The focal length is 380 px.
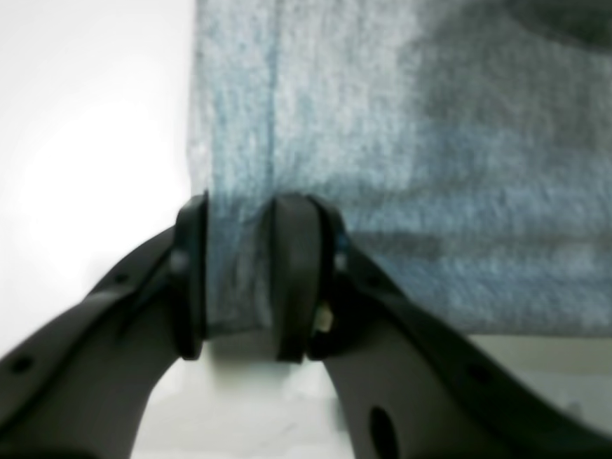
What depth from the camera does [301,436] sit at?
0.13m

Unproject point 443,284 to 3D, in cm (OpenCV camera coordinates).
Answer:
(4.2, 1.7, 12.6)

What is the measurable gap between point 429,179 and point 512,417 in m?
0.08

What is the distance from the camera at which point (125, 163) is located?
10.8 centimetres

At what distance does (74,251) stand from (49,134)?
0.04 metres

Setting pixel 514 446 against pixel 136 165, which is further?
pixel 136 165

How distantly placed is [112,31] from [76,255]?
67mm

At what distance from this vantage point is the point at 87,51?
10.2 cm

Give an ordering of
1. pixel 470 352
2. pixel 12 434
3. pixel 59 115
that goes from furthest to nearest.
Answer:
pixel 59 115 > pixel 470 352 > pixel 12 434

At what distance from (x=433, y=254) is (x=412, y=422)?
65 millimetres

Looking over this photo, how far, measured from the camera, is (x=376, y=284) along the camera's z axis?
8.5 cm

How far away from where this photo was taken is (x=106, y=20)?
0.333 feet

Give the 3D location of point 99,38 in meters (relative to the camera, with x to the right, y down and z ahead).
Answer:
(-0.058, -0.054, 0.102)

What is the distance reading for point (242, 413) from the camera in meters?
0.13

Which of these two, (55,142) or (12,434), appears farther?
(55,142)

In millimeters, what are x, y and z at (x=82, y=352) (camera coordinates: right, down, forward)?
(-37, 20, 58)

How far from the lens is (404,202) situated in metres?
0.12

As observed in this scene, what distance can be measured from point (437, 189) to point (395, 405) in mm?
72

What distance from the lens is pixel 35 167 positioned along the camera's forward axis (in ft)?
0.34

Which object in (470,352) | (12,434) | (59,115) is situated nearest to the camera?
(12,434)

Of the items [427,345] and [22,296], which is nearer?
[427,345]

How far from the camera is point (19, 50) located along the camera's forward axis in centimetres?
9.9

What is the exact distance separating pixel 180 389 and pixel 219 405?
0.01 m
